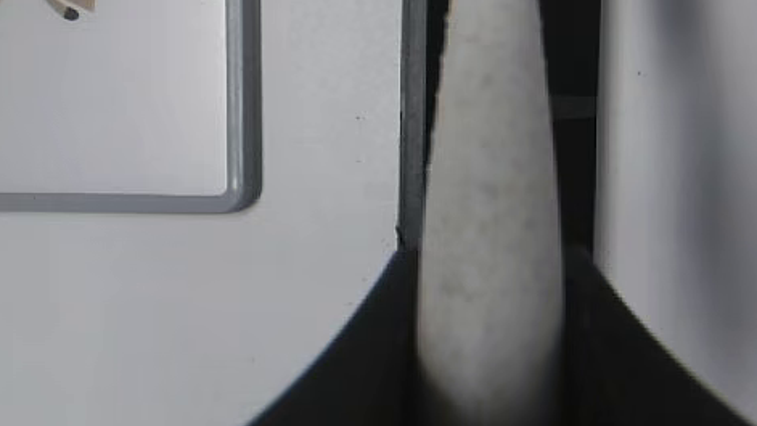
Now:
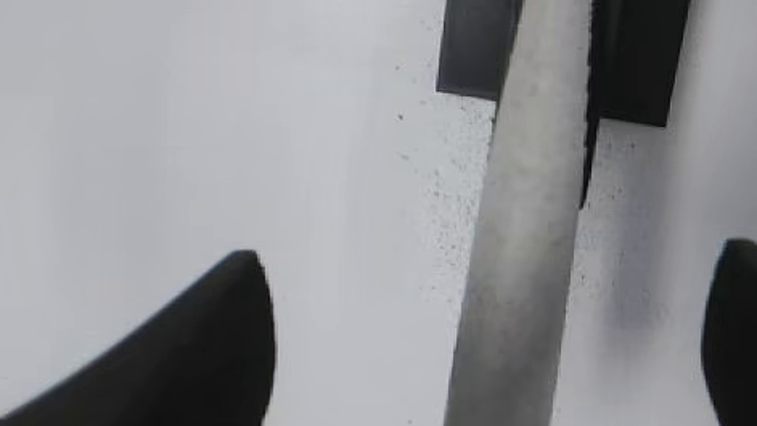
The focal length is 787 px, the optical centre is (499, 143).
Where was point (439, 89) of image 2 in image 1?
hidden
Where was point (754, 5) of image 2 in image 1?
[651, 195]
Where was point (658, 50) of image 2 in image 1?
[579, 241]
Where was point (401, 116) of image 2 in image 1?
hidden
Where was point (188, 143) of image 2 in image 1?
[200, 367]
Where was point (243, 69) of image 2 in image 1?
[241, 298]
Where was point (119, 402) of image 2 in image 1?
on the gripper
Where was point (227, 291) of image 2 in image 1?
on the gripper
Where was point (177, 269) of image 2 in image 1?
out of view
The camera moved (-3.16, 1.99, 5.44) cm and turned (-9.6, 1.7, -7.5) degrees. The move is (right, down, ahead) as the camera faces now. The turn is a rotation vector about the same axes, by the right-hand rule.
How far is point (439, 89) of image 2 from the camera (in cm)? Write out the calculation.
In image 1: hidden, so can't triangulate
Depth ≈ 26.5 cm
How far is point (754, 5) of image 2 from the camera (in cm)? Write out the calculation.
In image 1: (651, 195)
Lens distortion: small
Without the rotation = (651, 195) rotated by (9.6, -1.7, 7.5) degrees = (628, 81)
Parallax in x = 628 − 754 = -126 px
Pixels from centre = 628 − 499 = 129 px
Depth = (focal length × move right − pixels from centre × move ahead) ÷ parallax = (787 × (-3.16) − 129 × 5.44) ÷ (-126) = (-2486.92 − 701.76) ÷ (-126) = -3188.68 ÷ (-126) = 25.3 cm
